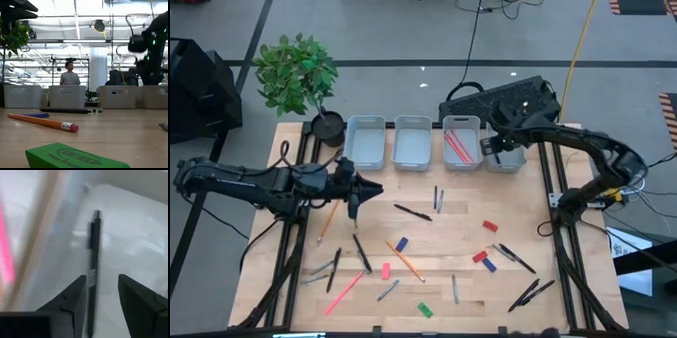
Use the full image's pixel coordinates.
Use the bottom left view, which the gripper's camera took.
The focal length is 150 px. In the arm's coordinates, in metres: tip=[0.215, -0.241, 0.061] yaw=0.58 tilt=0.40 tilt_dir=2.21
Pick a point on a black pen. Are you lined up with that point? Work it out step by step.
Black pen: at (93, 258)
Where the gripper would land: (97, 273)
Gap right in the picture ≈ -0.006 m
Gap up in the picture ≈ 0.017 m
Picture right, in the arm's axes = (cos(yaw), sin(yaw)) = (cos(0.58), sin(0.58)) = (0.836, 0.548)
Picture up, in the arm's axes = (-sin(yaw), cos(yaw)) = (-0.548, 0.836)
Move = gap right * picture right + gap up * picture up = -0.006 * (0.836, 0.548) + 0.017 * (-0.548, 0.836) = (-0.014, 0.011) m
Goal = tip + move = (0.215, -0.241) + (-0.014, 0.011) = (0.201, -0.230) m
Length of the move = sqrt((-0.014)^2 + 0.011^2) = 0.018 m
Lined up (within 0.02 m)? 0.018 < 0.02, so yes
